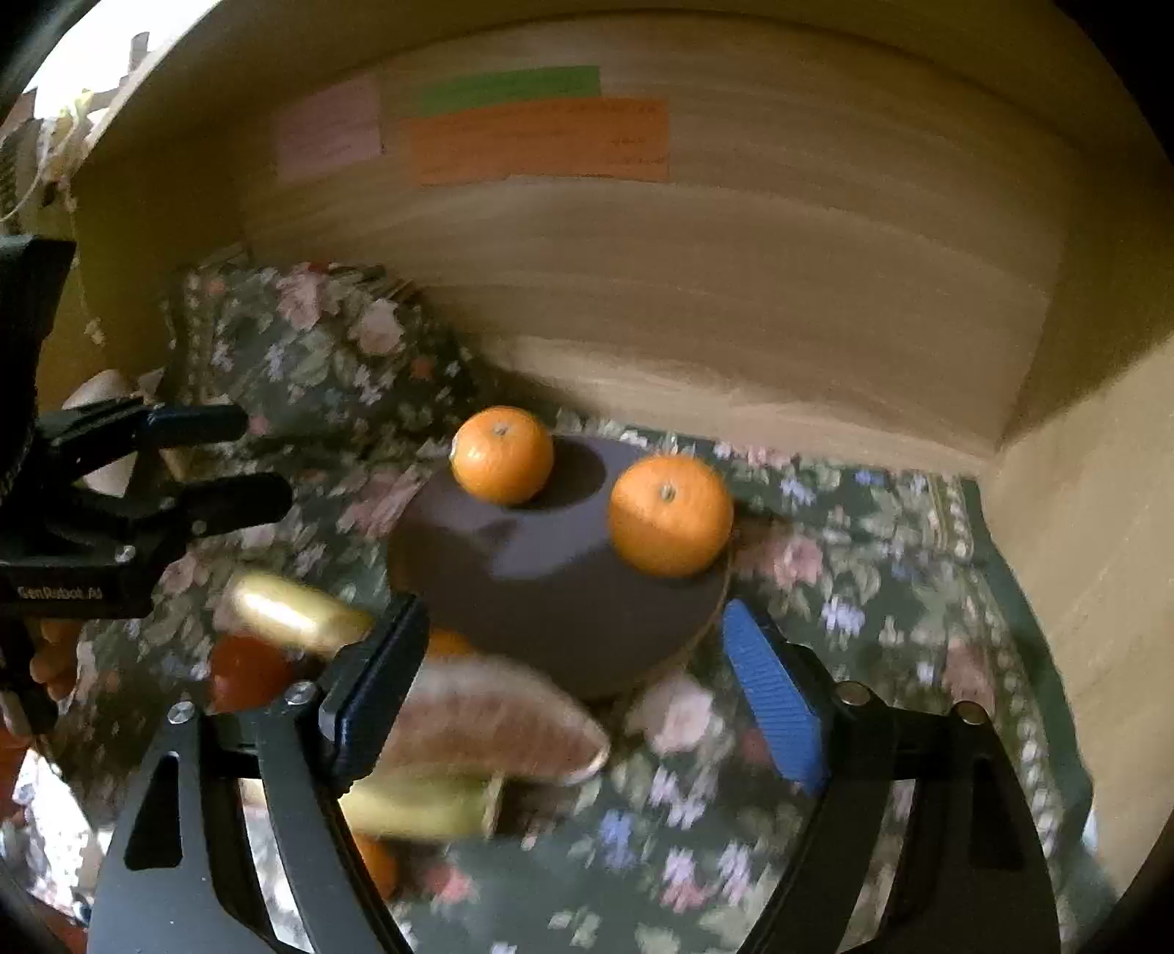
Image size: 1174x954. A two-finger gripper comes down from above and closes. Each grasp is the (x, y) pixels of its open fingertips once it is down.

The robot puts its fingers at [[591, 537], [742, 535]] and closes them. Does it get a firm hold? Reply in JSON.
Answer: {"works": true}

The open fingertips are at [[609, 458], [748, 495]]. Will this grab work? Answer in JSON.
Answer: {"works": false, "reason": "slips"}

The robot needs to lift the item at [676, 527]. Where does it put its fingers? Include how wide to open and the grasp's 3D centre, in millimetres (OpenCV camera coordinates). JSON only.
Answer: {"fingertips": [[588, 509], [746, 543]], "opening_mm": 88, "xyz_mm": [50, 22, 238]}

